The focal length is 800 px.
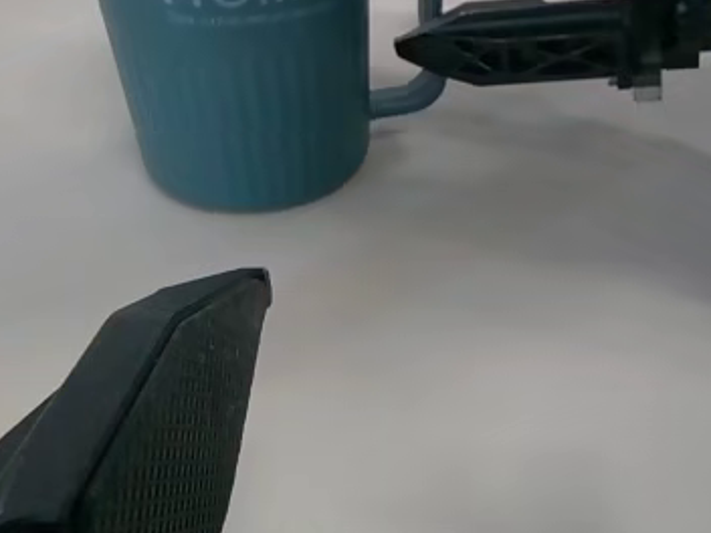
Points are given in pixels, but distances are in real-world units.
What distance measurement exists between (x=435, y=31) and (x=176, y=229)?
0.099 meters

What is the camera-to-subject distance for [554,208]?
250 mm

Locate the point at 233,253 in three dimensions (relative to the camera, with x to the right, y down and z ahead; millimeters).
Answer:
(-35, -4, 240)

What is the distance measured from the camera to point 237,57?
0.215m

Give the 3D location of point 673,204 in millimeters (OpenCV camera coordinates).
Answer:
(104, -20, 250)

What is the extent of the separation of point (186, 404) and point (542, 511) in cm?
11.1

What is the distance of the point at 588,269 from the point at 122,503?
0.600 ft

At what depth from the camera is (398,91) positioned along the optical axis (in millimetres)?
272

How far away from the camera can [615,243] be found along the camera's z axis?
23.7 centimetres

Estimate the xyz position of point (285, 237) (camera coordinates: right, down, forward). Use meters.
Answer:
(-0.020, -0.009, 0.245)

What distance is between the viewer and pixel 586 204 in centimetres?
25.1

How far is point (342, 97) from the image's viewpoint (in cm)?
24.3

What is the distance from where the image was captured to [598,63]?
0.755 ft

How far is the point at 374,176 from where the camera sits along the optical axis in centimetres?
26.7

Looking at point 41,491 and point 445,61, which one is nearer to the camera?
point 41,491

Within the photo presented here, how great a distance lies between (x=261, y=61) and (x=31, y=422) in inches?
6.37

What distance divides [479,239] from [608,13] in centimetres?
7.7

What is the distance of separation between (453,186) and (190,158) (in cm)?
8.2

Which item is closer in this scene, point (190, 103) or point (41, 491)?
point (41, 491)

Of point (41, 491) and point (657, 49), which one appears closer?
point (41, 491)

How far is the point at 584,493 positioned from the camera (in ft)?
0.558
